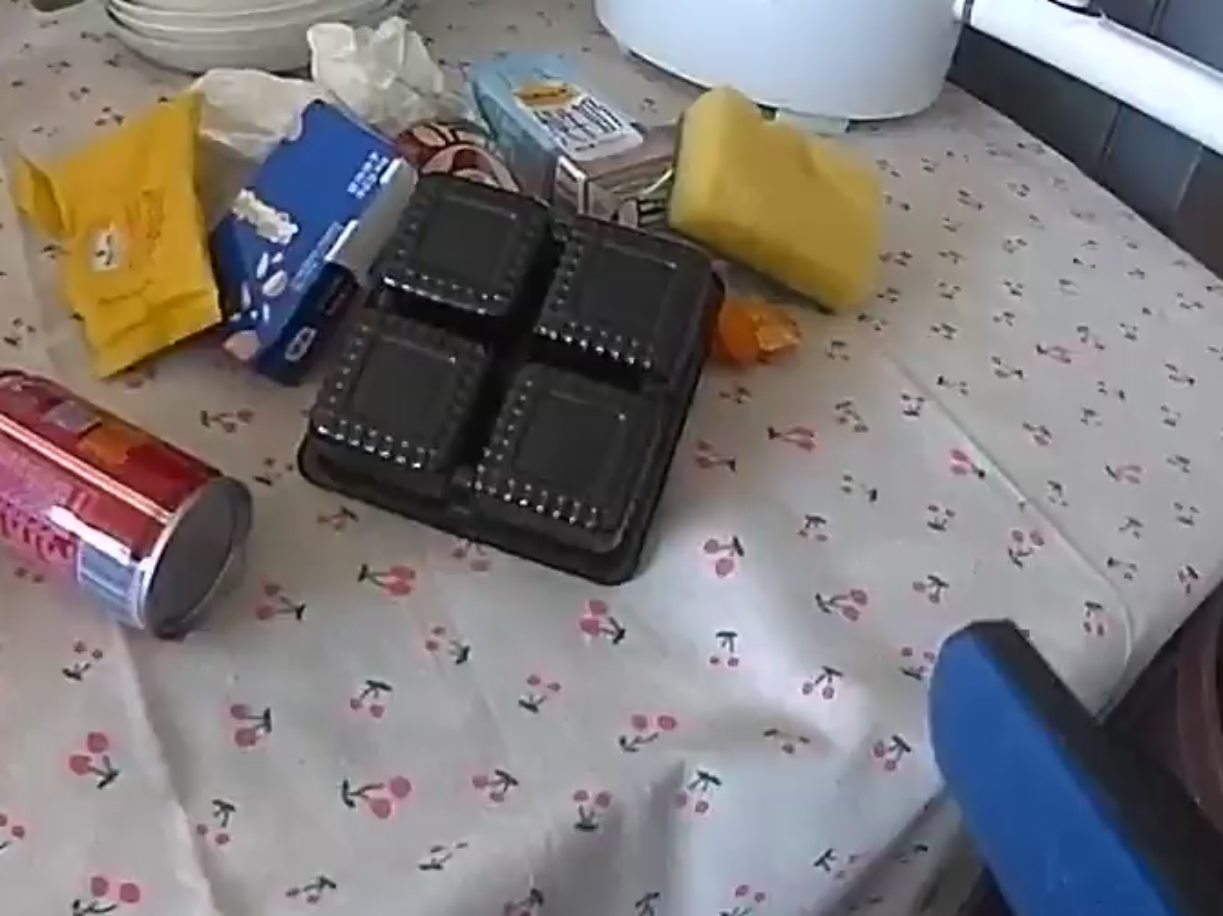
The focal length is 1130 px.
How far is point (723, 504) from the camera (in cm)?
35.2
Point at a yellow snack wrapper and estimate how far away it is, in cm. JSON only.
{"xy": [123, 219], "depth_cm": 43.2}
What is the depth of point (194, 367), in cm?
40.2
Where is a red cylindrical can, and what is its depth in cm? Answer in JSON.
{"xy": [42, 466], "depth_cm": 29.7}
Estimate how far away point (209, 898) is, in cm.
24.8
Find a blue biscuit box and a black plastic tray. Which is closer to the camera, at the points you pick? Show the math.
Blue biscuit box: at (316, 212), depth ≈ 38.9 cm
Black plastic tray: at (508, 393), depth ≈ 34.9 cm
Comparison: 34.9 < 38.9
Closer: black plastic tray
